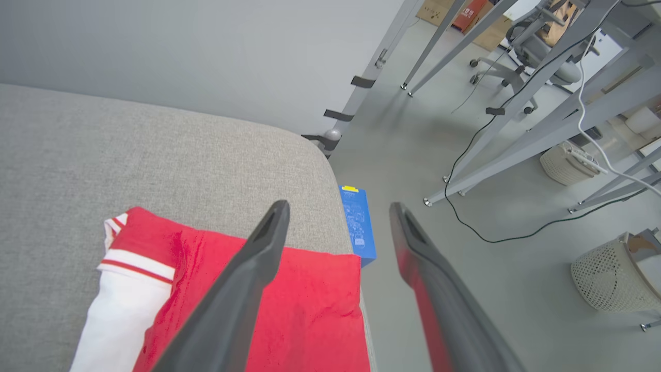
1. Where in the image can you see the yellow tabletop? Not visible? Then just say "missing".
missing
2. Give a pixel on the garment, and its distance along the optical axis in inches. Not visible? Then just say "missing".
<305, 305>, 9.3 inches
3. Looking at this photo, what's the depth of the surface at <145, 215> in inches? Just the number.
8.7
